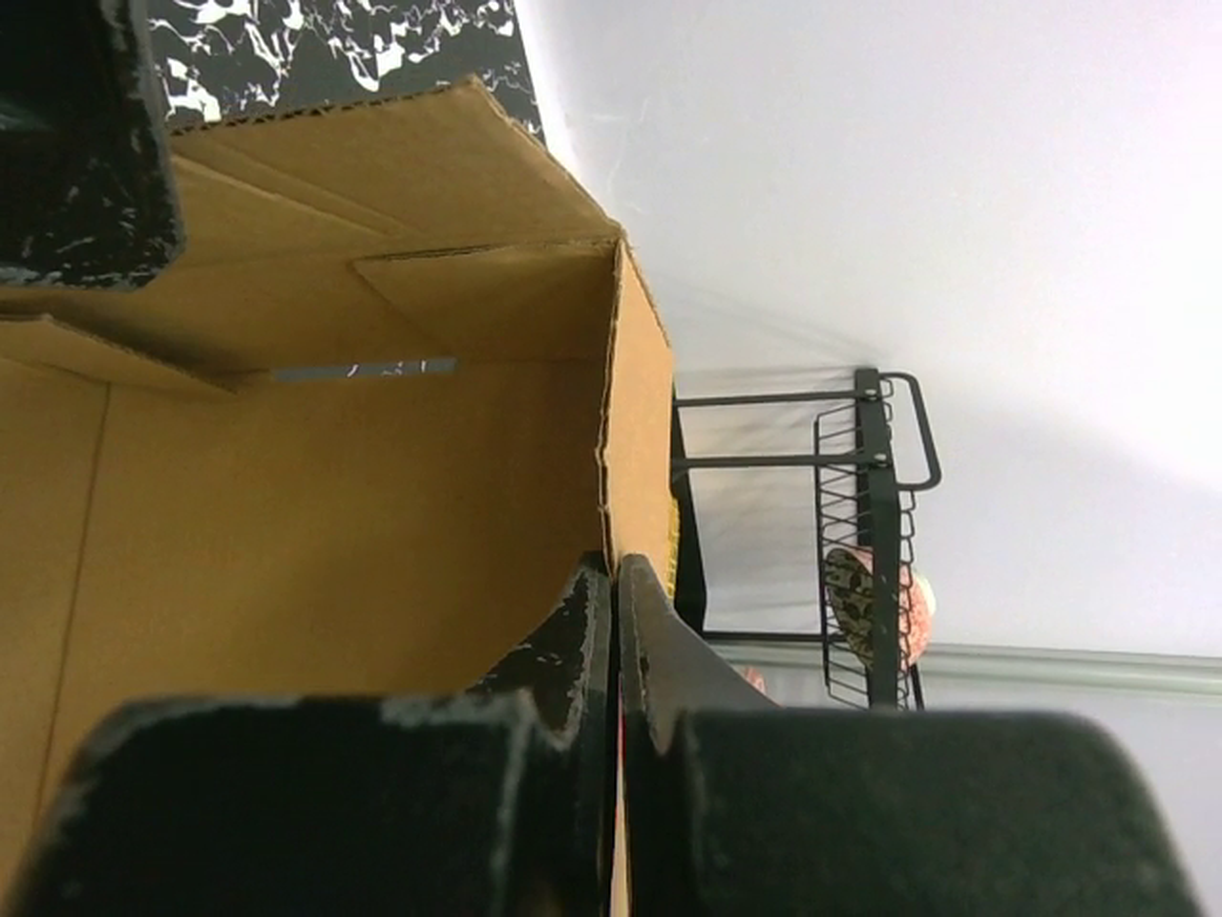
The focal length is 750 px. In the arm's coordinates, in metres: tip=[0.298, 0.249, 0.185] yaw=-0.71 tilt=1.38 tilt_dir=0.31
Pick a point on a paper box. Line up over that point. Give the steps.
Paper box: at (226, 524)
Where the gripper would land: (60, 566)
Gap right in the image ≈ 0.016 m
Gap up in the image ≈ 0.011 m
Image right, in the arm's axes = (cos(yaw), sin(yaw)) = (cos(-0.71), sin(-0.71)) = (0.758, -0.652)
Image up, in the arm's axes = (-sin(yaw), cos(yaw)) = (0.652, 0.758)
Move = gap right × image right + gap up × image up = 0.016 × (0.758, -0.652) + 0.011 × (0.652, 0.758) = (0.019, -0.002) m
Goal = tip + move = (0.298, 0.249) + (0.019, -0.002) = (0.317, 0.247) m
Distance to move = √(0.019² + (-0.002)²) = 0.019 m
Already lined up (within 0.02 m)? 0.019 < 0.02, so yes
